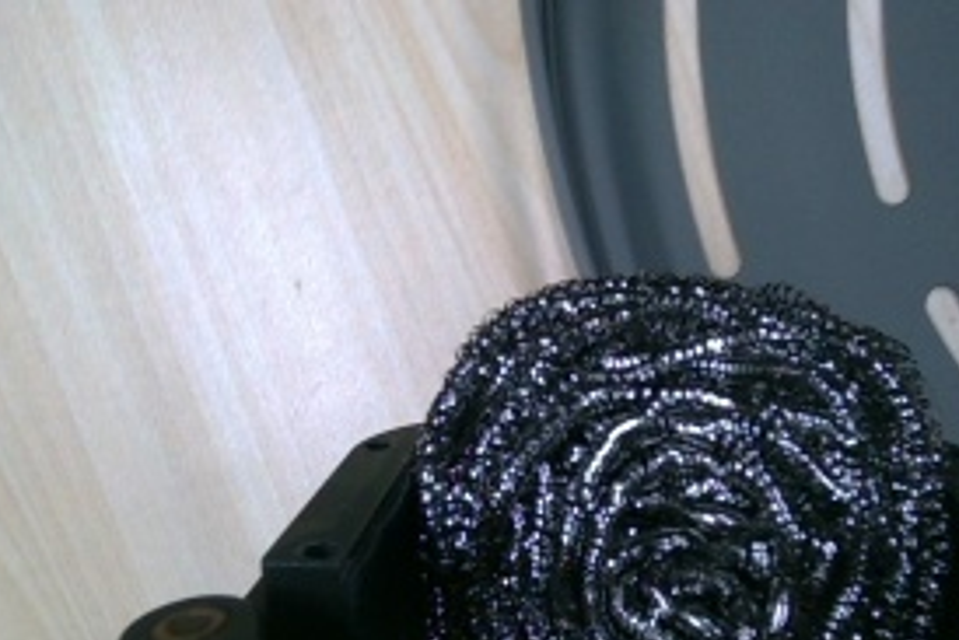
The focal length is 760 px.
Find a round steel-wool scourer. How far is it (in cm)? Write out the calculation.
Pixel: (680, 463)
Opposite edges: (425, 540), (946, 540)
Size in pixels = 946 - 425 = 521 px
Physical size ~ 5.0 cm
Distance from the camera = focal length * physical size / size in pixels = 760 * 5.0 / 521 = 7.3 cm
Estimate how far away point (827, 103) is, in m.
0.168
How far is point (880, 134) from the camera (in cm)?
16.8
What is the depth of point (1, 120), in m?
0.178
